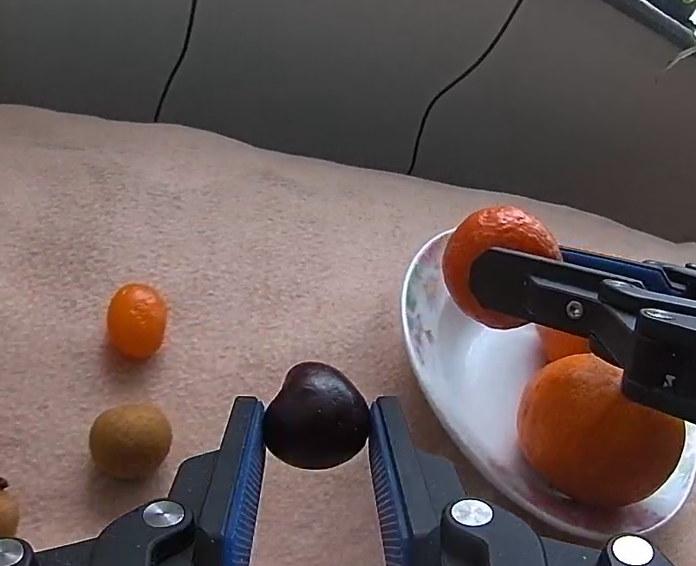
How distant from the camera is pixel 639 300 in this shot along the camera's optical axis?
111mm

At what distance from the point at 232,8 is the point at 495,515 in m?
0.406

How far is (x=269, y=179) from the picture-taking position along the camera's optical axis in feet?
0.985

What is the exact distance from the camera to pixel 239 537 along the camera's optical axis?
0.077 meters

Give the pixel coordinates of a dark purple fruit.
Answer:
[317,417]

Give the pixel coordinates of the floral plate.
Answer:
[437,359]

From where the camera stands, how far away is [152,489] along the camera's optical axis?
159 mm

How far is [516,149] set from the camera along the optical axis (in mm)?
534

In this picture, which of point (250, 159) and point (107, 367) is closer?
point (107, 367)

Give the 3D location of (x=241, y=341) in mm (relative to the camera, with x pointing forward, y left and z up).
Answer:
(216, 44, -24)

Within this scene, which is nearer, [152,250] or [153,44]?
[152,250]

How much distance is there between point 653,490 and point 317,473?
0.132 m

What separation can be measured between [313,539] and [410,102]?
1.307ft

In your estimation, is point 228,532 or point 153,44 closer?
point 228,532

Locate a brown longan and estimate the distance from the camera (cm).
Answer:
(131, 439), 14.9 cm

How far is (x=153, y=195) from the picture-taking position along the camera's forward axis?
0.832 feet

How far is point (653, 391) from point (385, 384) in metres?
0.143

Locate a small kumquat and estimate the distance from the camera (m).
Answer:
[135,320], 0.182 m

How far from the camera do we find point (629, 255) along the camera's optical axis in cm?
40.8

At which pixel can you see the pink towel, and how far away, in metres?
(25, 220), 0.215 metres

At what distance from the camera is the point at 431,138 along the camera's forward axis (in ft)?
1.638

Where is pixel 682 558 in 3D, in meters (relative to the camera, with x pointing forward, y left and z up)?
(0.203, -0.170, -0.138)
